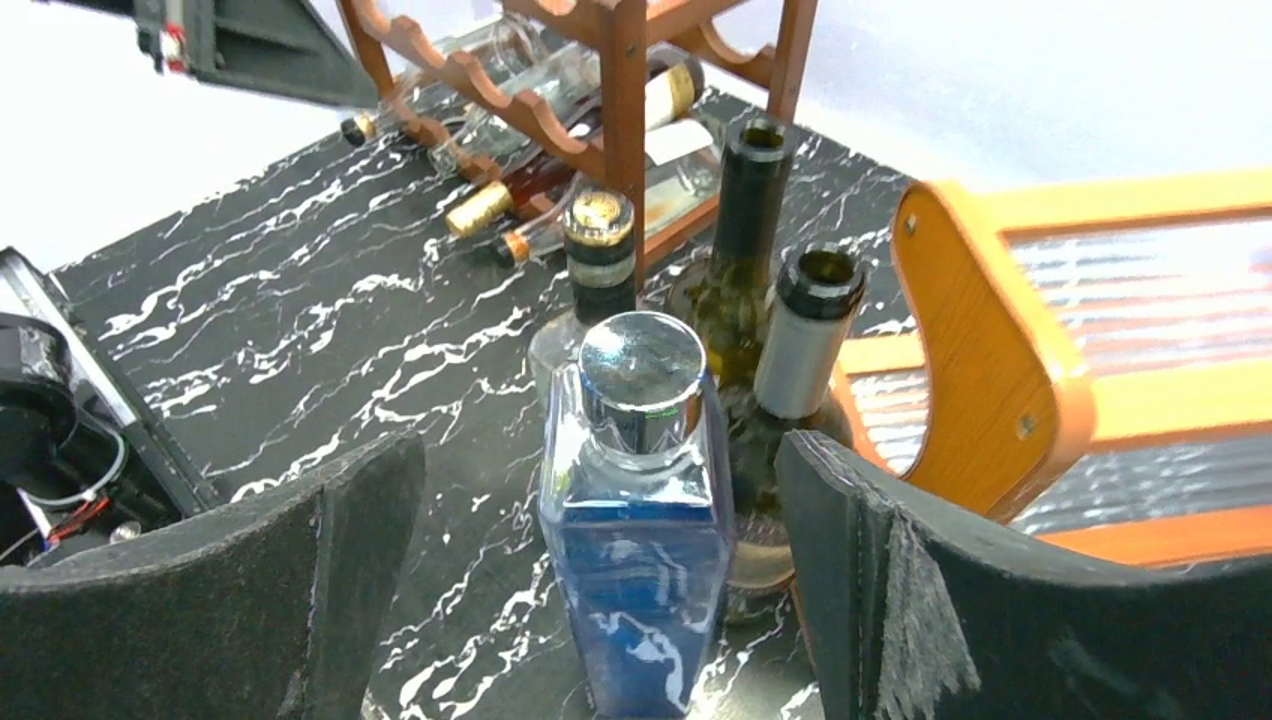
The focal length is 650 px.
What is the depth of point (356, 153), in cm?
74.8
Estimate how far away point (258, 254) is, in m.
0.648
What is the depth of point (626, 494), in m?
0.181
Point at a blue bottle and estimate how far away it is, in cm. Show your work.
Pixel: (645, 587)
Endpoints: (541, 525), (731, 506)
Size in pixels = sqrt((731 - 541)^2 + (525 - 506)^2) = 191 px
Physical size: about 5.5 cm
Distance from the camera = focal length * physical size / size in pixels = 650 * 5.5 / 191 = 18.7 cm
